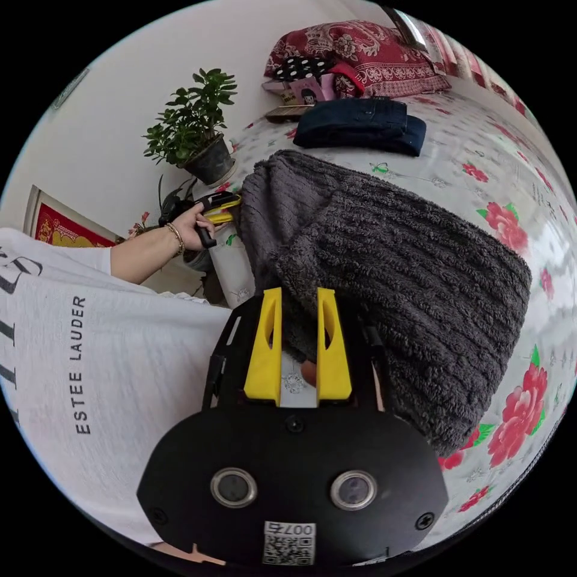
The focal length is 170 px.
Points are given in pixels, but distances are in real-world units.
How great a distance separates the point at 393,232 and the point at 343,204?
0.094 metres

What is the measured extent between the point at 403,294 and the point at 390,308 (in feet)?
0.080

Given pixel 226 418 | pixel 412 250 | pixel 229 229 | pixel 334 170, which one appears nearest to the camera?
pixel 226 418

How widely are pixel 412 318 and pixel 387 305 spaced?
30 millimetres

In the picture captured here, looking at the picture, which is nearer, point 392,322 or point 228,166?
point 392,322

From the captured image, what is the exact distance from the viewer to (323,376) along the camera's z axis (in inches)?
2.58

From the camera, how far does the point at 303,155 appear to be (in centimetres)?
33.6

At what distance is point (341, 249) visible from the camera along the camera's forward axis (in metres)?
0.213

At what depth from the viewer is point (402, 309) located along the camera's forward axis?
0.154 meters

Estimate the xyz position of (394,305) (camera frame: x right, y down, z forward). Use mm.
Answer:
(110, 9, 159)

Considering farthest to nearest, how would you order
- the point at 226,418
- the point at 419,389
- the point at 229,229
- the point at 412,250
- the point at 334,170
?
the point at 229,229 > the point at 334,170 > the point at 412,250 > the point at 419,389 > the point at 226,418

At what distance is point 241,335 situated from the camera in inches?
3.32

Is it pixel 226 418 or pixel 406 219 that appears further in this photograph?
pixel 406 219

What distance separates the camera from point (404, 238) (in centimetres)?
19.1

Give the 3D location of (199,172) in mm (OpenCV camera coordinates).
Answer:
(-383, -523, 539)

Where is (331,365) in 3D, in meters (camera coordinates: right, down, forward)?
(0.018, 0.030, 0.069)

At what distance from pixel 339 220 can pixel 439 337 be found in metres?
0.203

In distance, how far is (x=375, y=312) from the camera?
0.167 m

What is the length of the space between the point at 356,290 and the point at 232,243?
1.214 ft

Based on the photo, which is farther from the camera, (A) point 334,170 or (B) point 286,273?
(A) point 334,170

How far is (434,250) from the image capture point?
0.549 feet

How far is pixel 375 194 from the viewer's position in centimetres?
22.5

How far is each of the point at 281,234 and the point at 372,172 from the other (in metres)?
0.292
